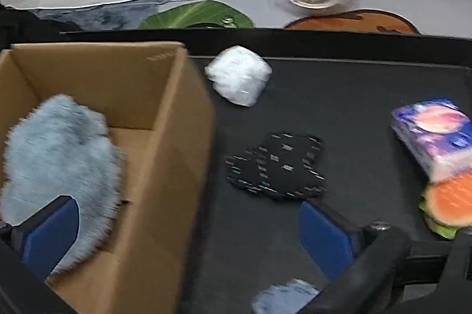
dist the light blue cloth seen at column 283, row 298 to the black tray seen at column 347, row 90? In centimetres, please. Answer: It comes to 18.0 cm.
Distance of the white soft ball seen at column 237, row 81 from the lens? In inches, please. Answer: Close to 13.4 in.
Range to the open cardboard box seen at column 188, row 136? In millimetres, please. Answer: I'd say 265 mm.
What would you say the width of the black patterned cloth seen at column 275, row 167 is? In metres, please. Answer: About 0.068 m, judging by the image.
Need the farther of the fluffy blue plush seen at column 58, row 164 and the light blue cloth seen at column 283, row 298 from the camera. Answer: The fluffy blue plush is deeper.
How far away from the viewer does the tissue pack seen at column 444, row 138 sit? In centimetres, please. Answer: Roughly 24.6 cm from the viewpoint.
